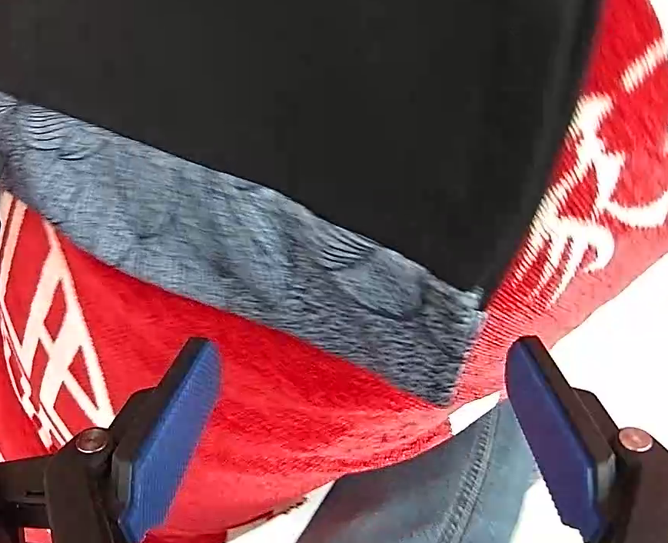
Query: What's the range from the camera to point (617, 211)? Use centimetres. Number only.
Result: 14.6
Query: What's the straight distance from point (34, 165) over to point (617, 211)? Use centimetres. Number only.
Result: 25.9
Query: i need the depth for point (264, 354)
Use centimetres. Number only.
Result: 19.1
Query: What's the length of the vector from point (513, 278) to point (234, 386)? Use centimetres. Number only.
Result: 12.6
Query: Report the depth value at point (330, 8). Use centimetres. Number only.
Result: 13.2
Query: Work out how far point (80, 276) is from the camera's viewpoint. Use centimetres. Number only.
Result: 22.8
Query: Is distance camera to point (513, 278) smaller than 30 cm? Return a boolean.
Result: True
